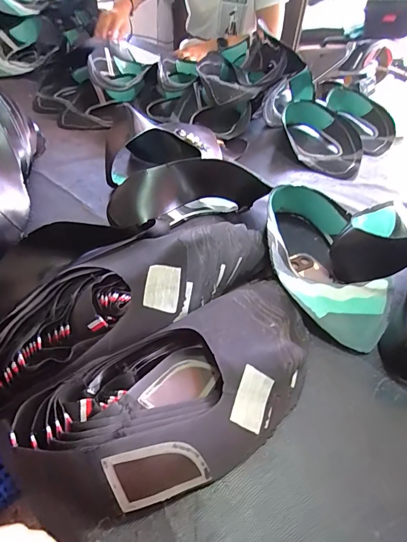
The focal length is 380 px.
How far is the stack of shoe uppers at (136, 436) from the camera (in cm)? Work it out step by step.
Opposite edges: (25, 492), (306, 334)
True size ≈ 28.1 cm
Size in pixels = sqrt((306 - 25)^2 + (492 - 334)^2) = 322 px
Distance = focal length * true size / size in pixels = 380 * 28.1 / 322 = 33.2 cm
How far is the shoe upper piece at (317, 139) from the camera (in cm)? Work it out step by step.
Opposite edges: (283, 113), (360, 166)
True size ≈ 19.7 cm
Size in pixels = sqrt((360 - 283)^2 + (166 - 113)^2) = 93 px
Distance = focal length * true size / size in pixels = 380 * 19.7 / 93 = 80.5 cm
